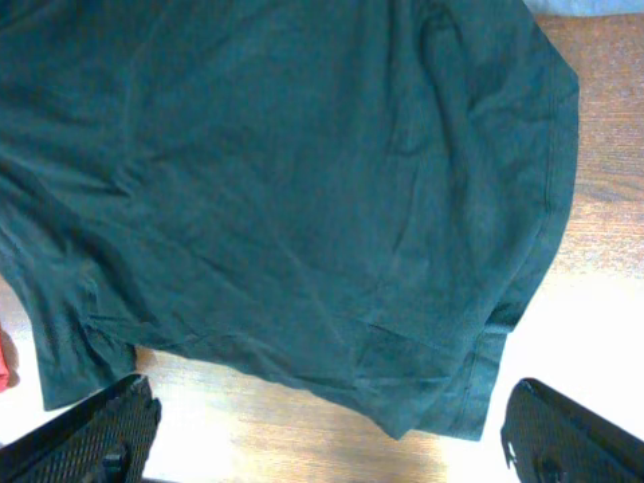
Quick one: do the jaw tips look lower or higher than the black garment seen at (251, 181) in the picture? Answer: Lower
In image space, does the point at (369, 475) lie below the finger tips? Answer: Yes
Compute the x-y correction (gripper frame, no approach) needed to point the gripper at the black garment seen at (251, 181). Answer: 8.0 cm left; 5.4 cm down
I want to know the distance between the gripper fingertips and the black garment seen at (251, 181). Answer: About 35.5 cm
